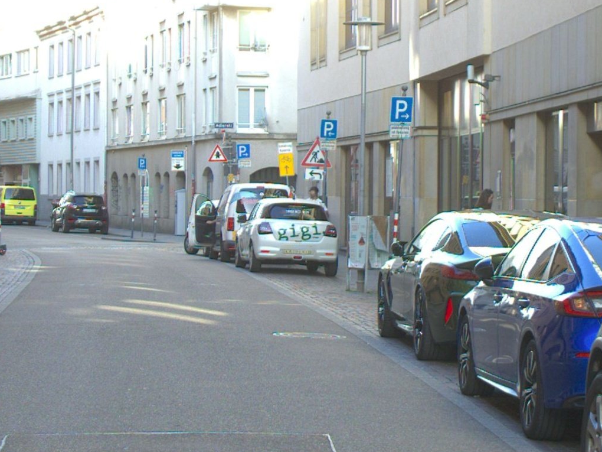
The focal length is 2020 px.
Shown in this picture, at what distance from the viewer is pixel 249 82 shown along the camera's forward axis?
69260 millimetres

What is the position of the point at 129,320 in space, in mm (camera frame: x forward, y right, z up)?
(22788, -1936, -1061)

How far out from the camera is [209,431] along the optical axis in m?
12.8

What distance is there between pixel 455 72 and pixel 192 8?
3751 cm

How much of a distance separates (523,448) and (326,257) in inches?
1080

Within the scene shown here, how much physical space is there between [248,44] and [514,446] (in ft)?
188

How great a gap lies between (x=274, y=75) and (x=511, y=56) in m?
35.6

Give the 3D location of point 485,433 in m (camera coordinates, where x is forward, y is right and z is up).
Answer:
(13.11, 1.19, -1.33)

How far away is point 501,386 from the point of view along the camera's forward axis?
15383 millimetres

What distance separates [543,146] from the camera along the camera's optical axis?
1218 inches

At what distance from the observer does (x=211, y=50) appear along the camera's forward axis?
7287 cm

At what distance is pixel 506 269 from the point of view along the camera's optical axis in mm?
14755

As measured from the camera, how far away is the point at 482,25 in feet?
119

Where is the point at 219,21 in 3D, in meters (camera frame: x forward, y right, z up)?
(72.28, -2.93, 7.25)

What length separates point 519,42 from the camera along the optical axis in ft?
110

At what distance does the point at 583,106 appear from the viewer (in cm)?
2831
